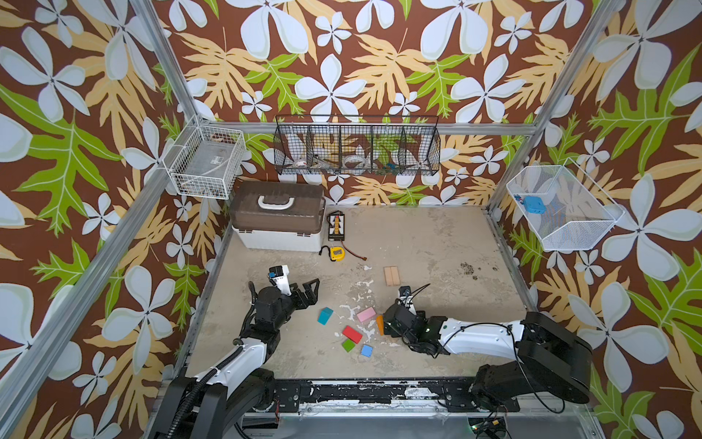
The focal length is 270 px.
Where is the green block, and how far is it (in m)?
(348, 345), 0.846 m
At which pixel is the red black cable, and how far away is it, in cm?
(365, 258), 105.5 cm
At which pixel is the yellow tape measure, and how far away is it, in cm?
(337, 254), 104.4 cm
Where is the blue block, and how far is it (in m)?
(367, 351), 0.831 m
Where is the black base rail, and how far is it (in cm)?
(284, 395), 75.2 cm
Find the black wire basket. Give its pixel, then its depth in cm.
(341, 145), 98.6 cm
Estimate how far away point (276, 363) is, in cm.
81.7
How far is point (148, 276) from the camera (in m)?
0.73
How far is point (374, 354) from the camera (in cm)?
83.2
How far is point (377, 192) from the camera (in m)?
1.21
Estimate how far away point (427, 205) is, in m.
1.26
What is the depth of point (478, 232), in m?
1.16
